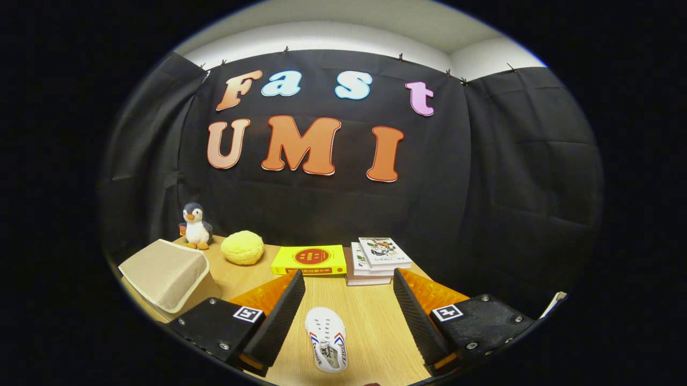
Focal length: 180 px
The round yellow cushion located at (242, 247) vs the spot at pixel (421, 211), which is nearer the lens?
round yellow cushion located at (242, 247)
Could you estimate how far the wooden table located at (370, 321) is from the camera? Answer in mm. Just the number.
334
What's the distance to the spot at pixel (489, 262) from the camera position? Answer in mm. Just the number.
624
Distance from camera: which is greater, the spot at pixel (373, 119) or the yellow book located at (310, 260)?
spot at pixel (373, 119)
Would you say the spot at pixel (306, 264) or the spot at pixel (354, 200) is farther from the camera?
spot at pixel (354, 200)
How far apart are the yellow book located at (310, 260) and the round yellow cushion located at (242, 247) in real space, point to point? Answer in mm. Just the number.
243
